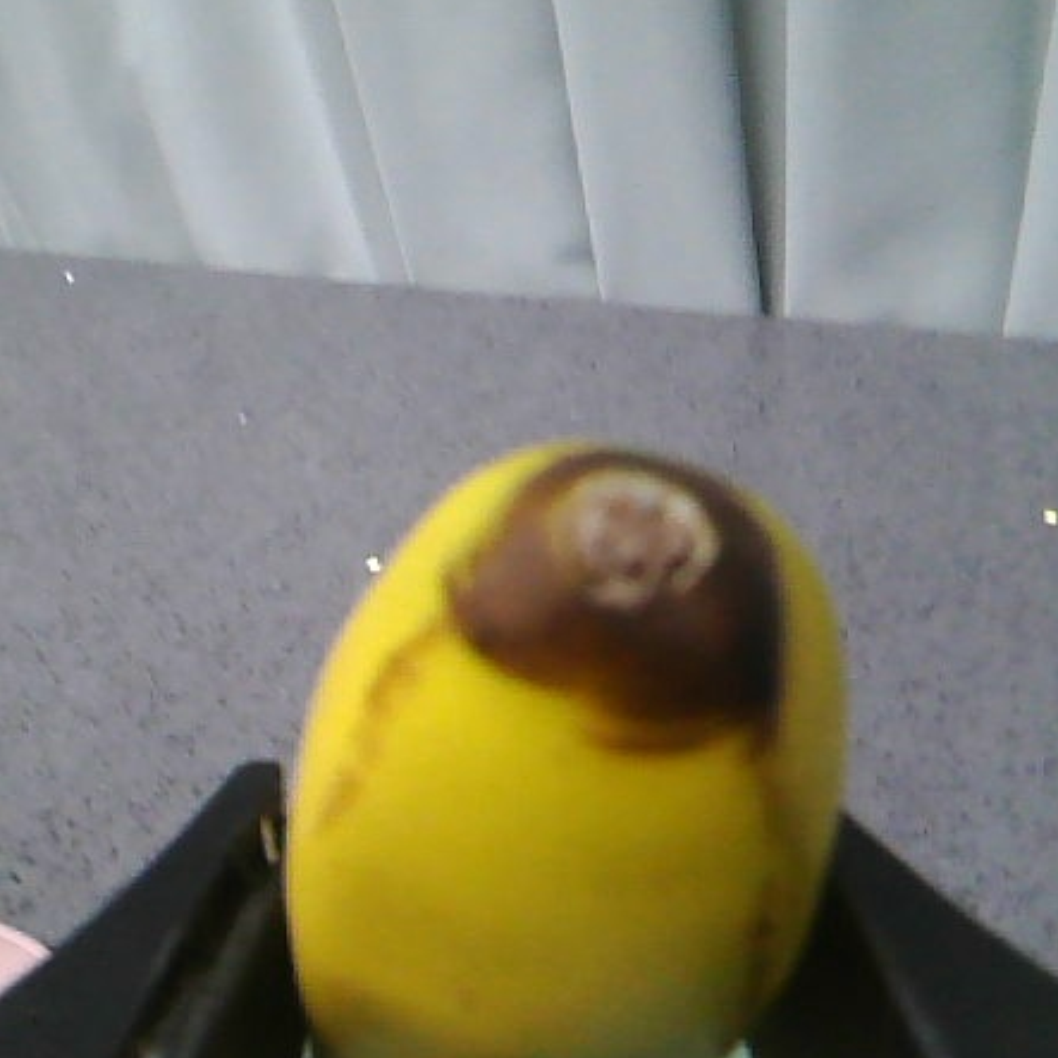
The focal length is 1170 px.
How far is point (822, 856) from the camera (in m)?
0.083
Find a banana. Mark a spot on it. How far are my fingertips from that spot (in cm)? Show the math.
Where the fingertips would meet: at (517, 842), depth ≈ 11.7 cm
Banana: at (571, 760), depth ≈ 6.6 cm
Forward = object depth − fingertip depth = 6.6 − 11.7 = -5.1 cm
Right of the fingertips ≈ 0.2 cm
Down from the fingertips ≈ -1.8 cm
Total distance = √(forward² + right² + down²) = √((-5.1)² + 0.2² + (-1.8)²) = 5.4 cm
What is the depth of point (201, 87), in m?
0.642
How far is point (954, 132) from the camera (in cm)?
48.7
